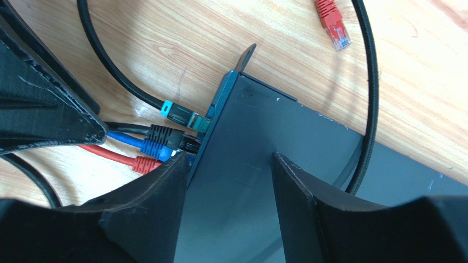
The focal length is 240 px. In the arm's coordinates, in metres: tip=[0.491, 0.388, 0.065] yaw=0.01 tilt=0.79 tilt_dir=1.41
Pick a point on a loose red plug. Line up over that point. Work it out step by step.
Loose red plug: pixel (332, 19)
Going straight down, the gripper lands at: (229, 157)
Offset right in the image ≈ 0.084 m
Offset up in the image ≈ 0.098 m
Image right, in the arm's axes = (cos(yaw), sin(yaw)) = (cos(0.01), sin(0.01)) = (1.000, 0.010)
Image up, in the arm's axes = (-sin(yaw), cos(yaw)) = (-0.010, 1.000)
Move = offset right × image right + offset up × image up = 0.084 × (1.000, 0.010) + 0.098 × (-0.010, 1.000) = (0.083, 0.099) m
New position = tip + move = (0.491, 0.388) + (0.083, 0.099) = (0.574, 0.487) m
Distance to move = √(0.083² + 0.099²) = 0.129 m
Lined up already (within 0.02 m)? 0.129 ≥ 0.02, so no
